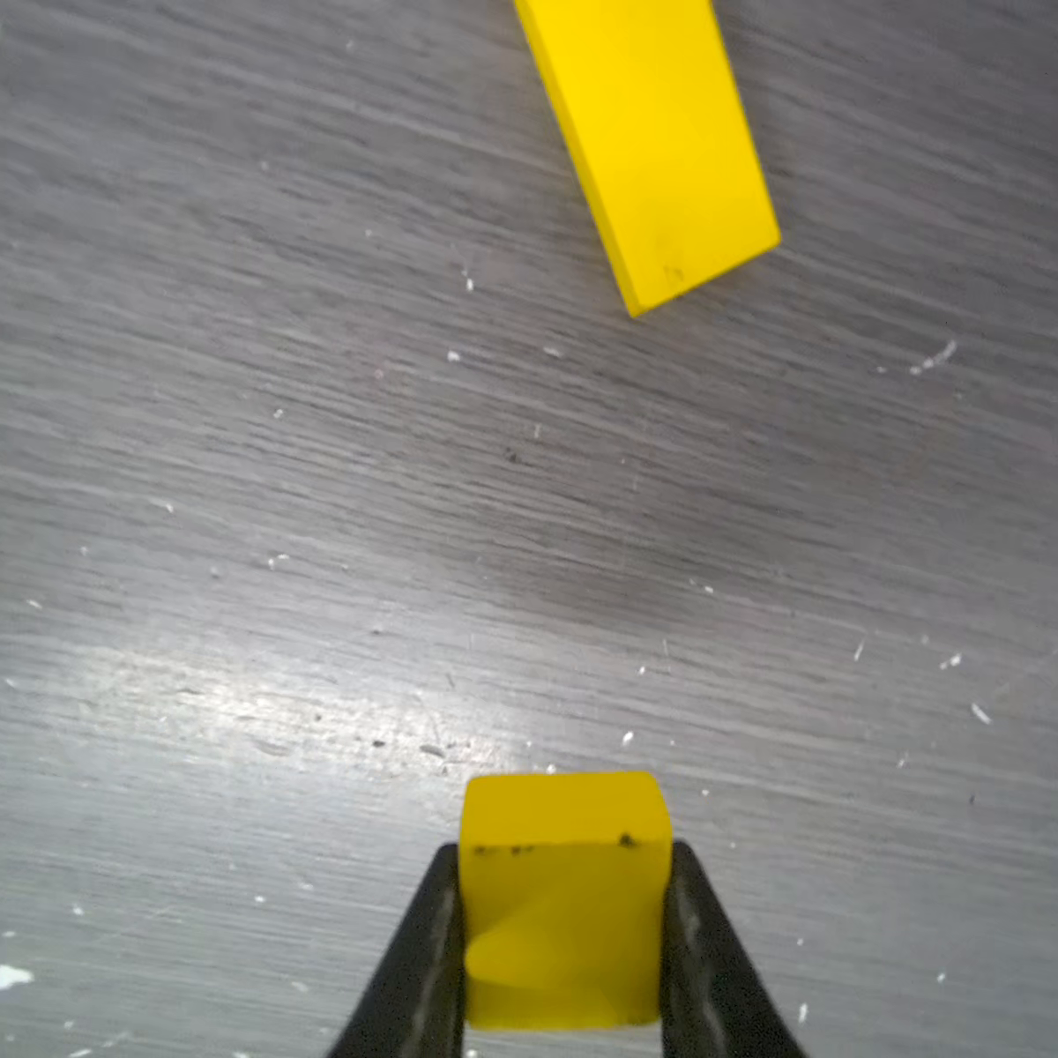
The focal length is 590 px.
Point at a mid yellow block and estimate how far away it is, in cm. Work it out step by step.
Pixel: (631, 60)
Edges: (573, 159), (739, 99)
Span in the image = sqrt((739 - 573)^2 + (159 - 99)^2) = 177 px
Actual span: about 3.1 cm
Distance = focal length * actual span / span in the image = 590 * 3.1 / 177 = 10.3 cm
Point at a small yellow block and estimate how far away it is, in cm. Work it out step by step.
Pixel: (561, 839)
Edges: (462, 904), (662, 899)
Span in the image = sqrt((662 - 462)^2 + (904 - 899)^2) = 200 px
Actual span: about 2.7 cm
Distance = focal length * actual span / span in the image = 590 * 2.7 / 200 = 8.0 cm
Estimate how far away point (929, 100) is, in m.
0.12
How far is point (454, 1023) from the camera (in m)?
0.08
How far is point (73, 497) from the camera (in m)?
0.13
